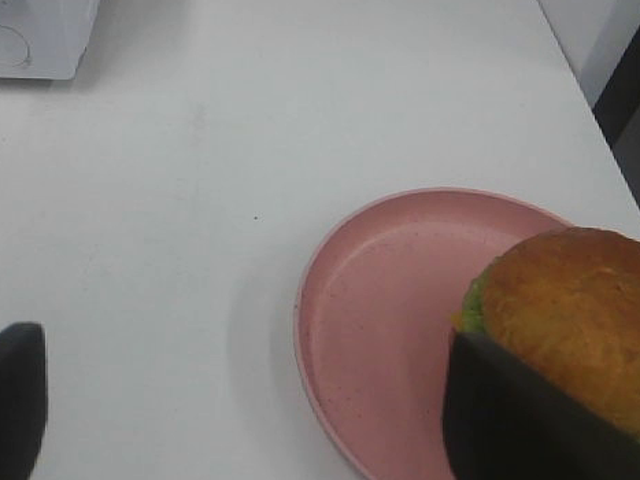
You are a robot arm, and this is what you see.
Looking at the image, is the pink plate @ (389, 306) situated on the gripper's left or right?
right

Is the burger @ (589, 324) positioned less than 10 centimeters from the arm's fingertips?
no

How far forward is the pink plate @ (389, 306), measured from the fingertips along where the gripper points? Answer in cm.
25.4

